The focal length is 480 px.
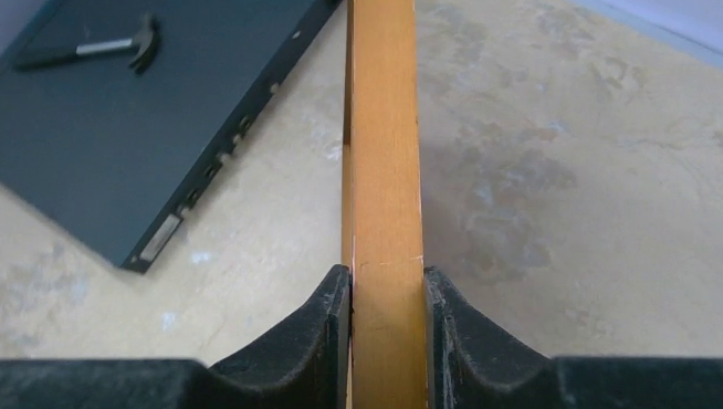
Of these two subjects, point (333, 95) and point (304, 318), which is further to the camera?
point (333, 95)

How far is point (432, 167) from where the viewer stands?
1.597 feet

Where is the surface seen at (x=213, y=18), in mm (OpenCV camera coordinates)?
(-158, -200, 537)

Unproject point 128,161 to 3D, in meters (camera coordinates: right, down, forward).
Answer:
(-0.234, -0.042, 0.501)

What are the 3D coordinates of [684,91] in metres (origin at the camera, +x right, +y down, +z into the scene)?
(0.326, -0.114, 0.464)

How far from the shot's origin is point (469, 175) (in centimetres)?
47.8

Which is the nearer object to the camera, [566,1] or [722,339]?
[722,339]

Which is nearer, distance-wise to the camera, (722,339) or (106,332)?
(722,339)

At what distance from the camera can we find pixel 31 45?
569 millimetres

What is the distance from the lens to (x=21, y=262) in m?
0.540

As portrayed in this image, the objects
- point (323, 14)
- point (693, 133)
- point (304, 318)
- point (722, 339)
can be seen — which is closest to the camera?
point (304, 318)

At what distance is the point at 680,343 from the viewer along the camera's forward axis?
39.7 centimetres

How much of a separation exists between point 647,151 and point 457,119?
0.621ft

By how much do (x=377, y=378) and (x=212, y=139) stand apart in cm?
41.1

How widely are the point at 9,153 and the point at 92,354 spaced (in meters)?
0.231

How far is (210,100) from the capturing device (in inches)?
19.92

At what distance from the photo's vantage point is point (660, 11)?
1.595 ft

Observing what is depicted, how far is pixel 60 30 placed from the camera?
56.8 centimetres

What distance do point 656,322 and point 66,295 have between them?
58.3cm

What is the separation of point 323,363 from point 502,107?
0.455 m

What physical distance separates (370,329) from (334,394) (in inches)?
1.35

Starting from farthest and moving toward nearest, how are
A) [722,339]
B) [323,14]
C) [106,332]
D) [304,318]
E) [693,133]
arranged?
[323,14] → [106,332] → [693,133] → [722,339] → [304,318]

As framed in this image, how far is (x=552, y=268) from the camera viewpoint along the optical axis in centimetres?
43.6
